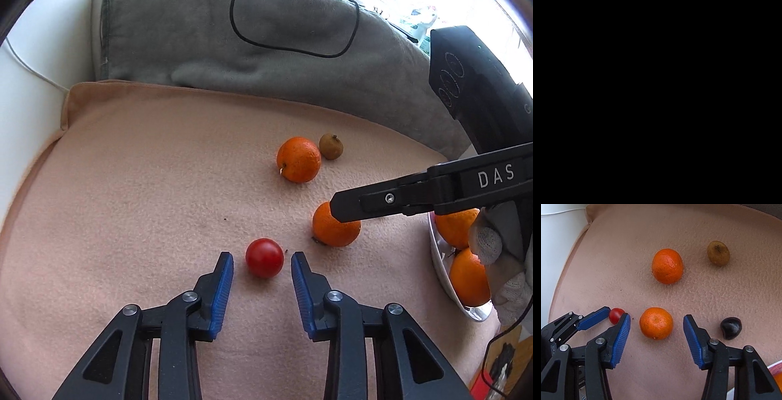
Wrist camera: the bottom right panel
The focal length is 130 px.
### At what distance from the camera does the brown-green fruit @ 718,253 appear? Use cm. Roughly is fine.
Estimated at 12 cm.

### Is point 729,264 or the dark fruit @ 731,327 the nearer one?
The dark fruit @ 731,327, I think.

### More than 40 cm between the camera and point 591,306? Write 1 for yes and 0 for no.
0

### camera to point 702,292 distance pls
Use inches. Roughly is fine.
I'd say 6 in.

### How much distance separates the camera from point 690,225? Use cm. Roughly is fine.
Roughly 16 cm from the viewpoint.

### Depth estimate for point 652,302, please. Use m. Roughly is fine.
Somewhere near 0.16 m.

